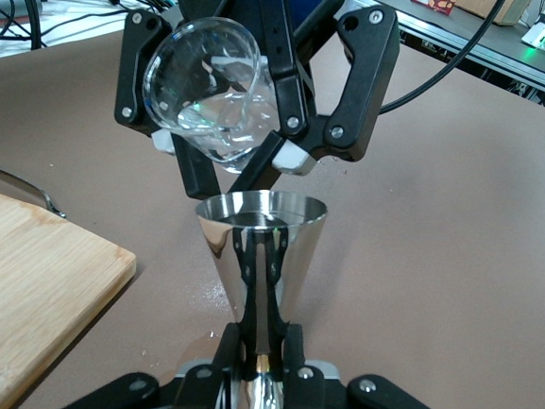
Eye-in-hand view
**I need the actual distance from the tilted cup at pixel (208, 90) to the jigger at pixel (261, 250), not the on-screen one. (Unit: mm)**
Just about 95 mm.

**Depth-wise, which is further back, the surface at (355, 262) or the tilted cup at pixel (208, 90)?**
It's the surface at (355, 262).

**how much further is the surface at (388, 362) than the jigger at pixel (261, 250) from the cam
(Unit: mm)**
Just about 140 mm.

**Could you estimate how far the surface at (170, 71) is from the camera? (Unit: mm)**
About 174 mm from the camera.

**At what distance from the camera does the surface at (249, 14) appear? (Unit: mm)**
177 mm or so.

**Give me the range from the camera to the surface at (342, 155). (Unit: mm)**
It's 170 mm away.

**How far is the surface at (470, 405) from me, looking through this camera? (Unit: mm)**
248 mm from the camera.

